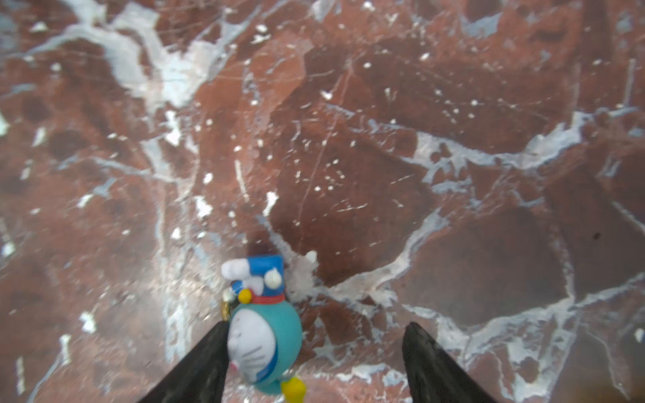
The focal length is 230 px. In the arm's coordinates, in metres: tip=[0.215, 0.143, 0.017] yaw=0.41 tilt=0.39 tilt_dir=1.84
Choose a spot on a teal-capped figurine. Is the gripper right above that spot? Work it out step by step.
Teal-capped figurine: at (258, 351)
Spot straight below the gripper: (310, 316)
Gap right in the picture ≈ -0.020 m
Gap up in the picture ≈ 0.001 m
Picture right, in the arm's axes = (cos(yaw), sin(yaw)) = (cos(0.41), sin(0.41)) = (0.917, 0.399)
Picture up, in the arm's axes = (-sin(yaw), cos(yaw)) = (-0.399, 0.917)
Move = gap right × picture right + gap up × picture up = -0.020 × (0.917, 0.399) + 0.001 × (-0.399, 0.917) = (-0.019, -0.007) m
Goal = tip + move = (0.215, 0.143) + (-0.019, -0.007) = (0.196, 0.136) m
Length of the move = √((-0.019)² + (-0.007)²) = 0.02025 m
Lined up (within 0.02 m)? 0.02025 ≥ 0.02, so no
